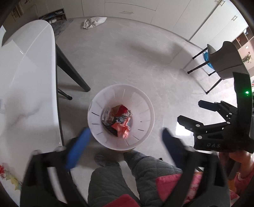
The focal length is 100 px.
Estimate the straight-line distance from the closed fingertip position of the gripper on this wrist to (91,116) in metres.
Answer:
0.281

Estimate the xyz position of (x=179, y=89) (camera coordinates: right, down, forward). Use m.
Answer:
(0.639, -0.170, 1.029)

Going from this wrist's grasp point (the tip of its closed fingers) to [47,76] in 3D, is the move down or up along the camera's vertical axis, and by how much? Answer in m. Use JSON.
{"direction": "up", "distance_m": 0.083}

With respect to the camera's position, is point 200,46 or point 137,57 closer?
point 137,57

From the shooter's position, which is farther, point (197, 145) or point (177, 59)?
point (177, 59)

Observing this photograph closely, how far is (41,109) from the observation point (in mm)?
117

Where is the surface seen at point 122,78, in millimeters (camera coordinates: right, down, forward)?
(-31, -255, 968)

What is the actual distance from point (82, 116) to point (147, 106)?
0.674 metres

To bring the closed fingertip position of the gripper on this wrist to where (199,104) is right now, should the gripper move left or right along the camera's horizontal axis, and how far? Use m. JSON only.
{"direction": "right", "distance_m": 0.188}

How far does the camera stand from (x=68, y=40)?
1.012 metres

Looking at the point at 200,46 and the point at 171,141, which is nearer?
the point at 171,141

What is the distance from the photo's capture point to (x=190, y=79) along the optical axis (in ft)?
3.596

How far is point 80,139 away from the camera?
0.289ft

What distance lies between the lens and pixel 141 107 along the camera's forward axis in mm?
456

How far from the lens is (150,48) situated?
1107mm

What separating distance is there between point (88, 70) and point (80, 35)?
2.189 ft

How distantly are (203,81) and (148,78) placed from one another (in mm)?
977

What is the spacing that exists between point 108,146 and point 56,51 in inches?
18.21

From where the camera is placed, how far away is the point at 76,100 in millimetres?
871

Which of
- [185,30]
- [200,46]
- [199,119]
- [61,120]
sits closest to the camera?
[61,120]

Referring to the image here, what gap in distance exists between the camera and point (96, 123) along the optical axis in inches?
16.69

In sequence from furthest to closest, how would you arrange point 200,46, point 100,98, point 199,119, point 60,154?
point 200,46 > point 199,119 > point 100,98 > point 60,154

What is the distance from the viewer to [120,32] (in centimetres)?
111.8

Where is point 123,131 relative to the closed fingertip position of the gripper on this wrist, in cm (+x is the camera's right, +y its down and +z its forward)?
(-0.8, 12.0, 39.9)

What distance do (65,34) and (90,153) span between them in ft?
5.567

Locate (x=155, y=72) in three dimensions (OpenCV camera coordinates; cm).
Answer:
(34.2, -35.6, 103.2)

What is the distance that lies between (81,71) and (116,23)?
1.019m
